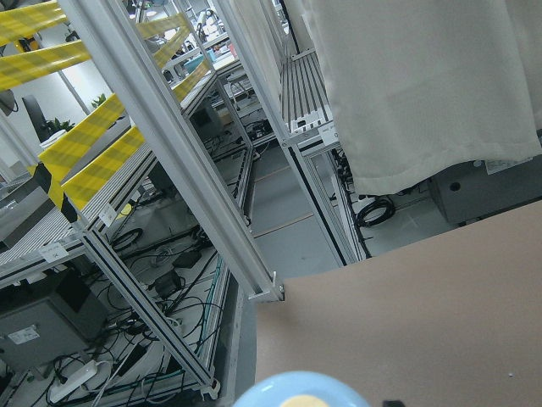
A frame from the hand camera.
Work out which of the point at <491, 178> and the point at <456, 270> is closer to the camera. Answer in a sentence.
That would be the point at <456, 270>.
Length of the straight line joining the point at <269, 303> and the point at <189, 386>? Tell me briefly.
Roughly 120.6 cm.
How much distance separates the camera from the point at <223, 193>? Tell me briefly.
Close to 38.8 cm.
